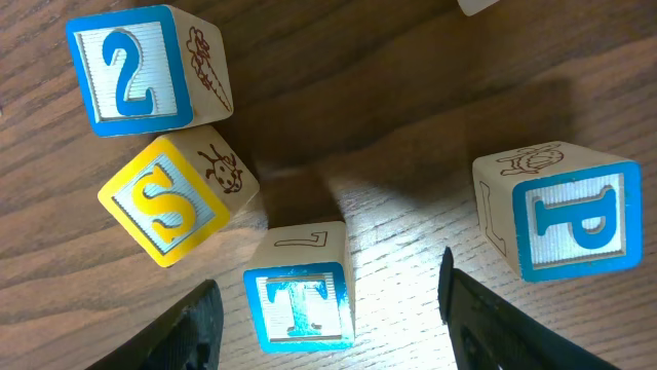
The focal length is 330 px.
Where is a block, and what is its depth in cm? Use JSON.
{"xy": [557, 189], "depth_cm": 8.4}
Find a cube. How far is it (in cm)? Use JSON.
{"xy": [186, 184], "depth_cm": 9.3}
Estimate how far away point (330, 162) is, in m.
0.12
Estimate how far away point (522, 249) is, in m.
0.09
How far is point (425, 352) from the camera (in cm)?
13.6
